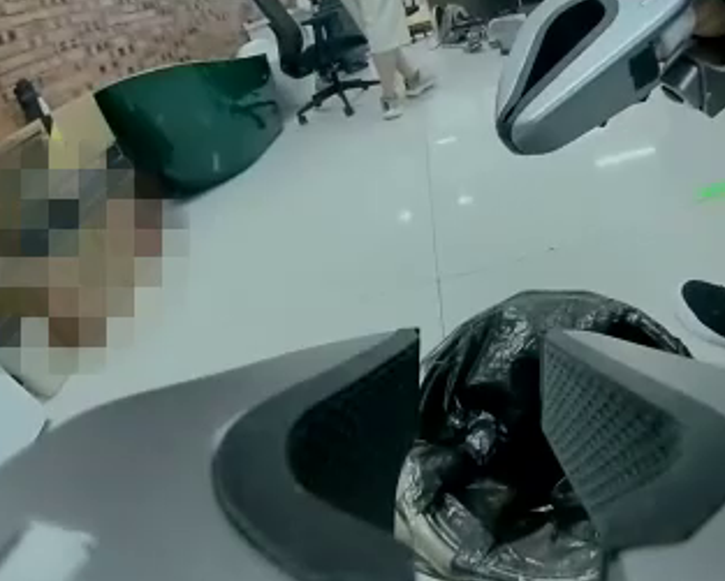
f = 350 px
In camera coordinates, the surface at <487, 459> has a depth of 0.30 m.
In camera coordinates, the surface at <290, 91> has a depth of 2.44 m.
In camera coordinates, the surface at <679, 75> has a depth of 0.10 m.
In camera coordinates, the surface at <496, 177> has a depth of 1.04 m.
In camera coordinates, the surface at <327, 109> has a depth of 2.40 m.
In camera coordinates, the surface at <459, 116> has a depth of 1.51 m.
